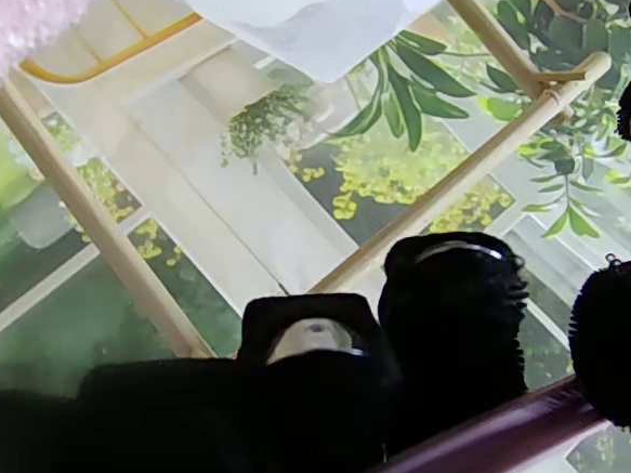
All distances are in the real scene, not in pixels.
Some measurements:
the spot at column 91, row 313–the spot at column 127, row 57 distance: 25 cm
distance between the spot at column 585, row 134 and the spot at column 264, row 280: 41 cm
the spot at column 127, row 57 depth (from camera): 59 cm
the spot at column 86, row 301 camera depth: 51 cm
